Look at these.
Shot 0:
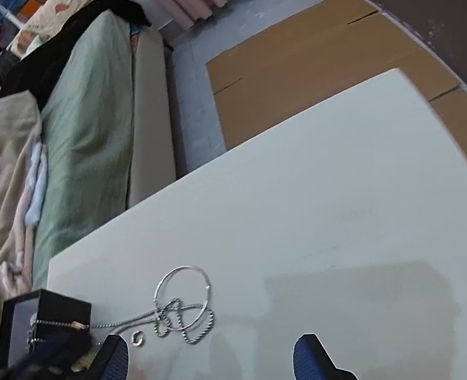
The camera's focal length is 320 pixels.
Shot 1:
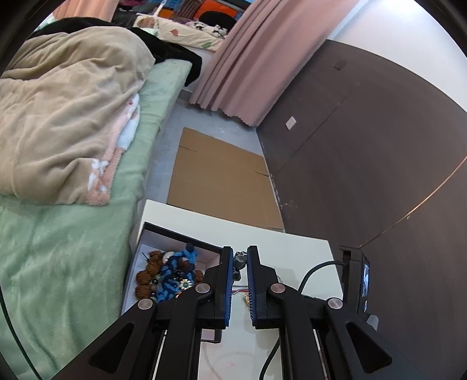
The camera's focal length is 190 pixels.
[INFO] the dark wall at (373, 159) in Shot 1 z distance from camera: 666 mm
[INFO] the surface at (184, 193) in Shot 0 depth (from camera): 278 mm
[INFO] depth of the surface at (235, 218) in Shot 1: 954 mm
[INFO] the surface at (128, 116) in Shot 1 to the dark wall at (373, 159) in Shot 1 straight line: 926 mm
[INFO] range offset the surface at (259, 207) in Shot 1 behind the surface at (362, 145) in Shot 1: 361 mm
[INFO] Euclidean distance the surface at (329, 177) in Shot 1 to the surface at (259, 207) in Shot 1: 435 mm
